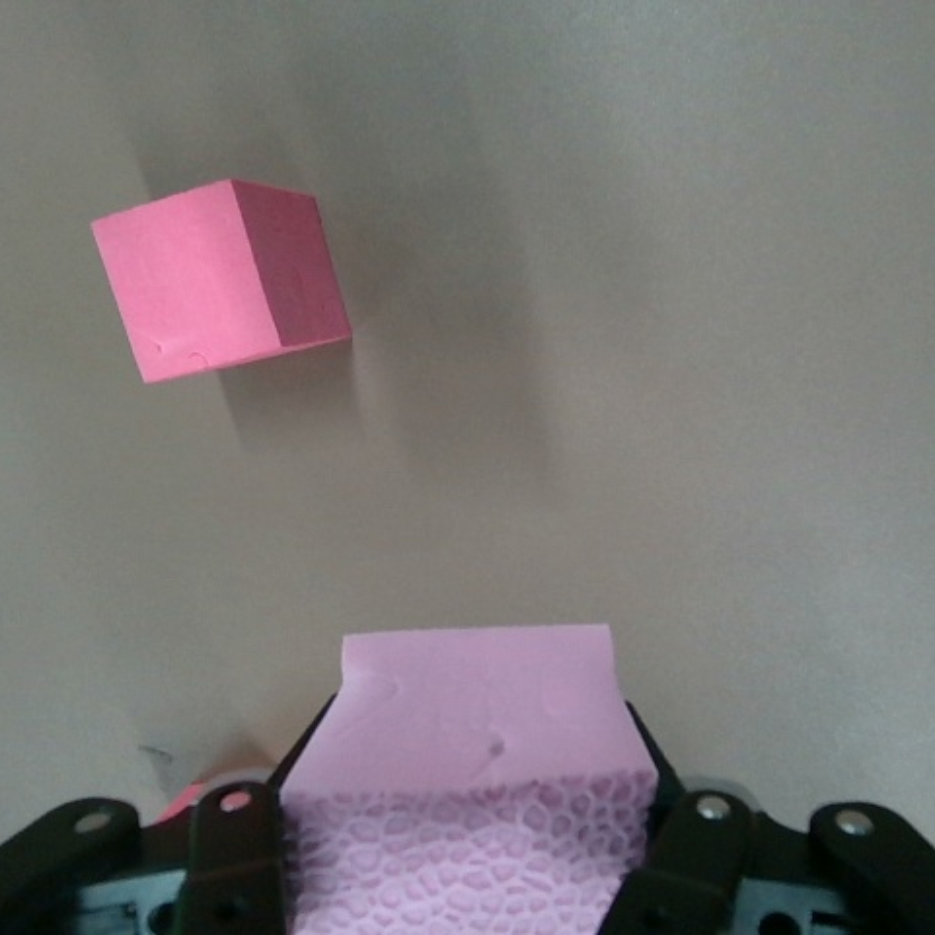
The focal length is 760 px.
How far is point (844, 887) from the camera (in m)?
0.10
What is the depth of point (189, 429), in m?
0.34
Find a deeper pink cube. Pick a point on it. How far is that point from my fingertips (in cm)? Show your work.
Where the fingertips would meet: at (482, 761), depth ≈ 16.4 cm
Deeper pink cube: at (217, 275), depth ≈ 26.1 cm
Ahead = object depth - fingertip depth = 26.1 - 16.4 = 9.7 cm
Right of the fingertips ≈ -9.8 cm
Down from the fingertips ≈ -13.2 cm
Distance = √(ahead² + right² + down²) = √(9.7² + (-9.8)² + (-13.2)²) = 19.1 cm
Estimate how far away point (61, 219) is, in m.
0.33
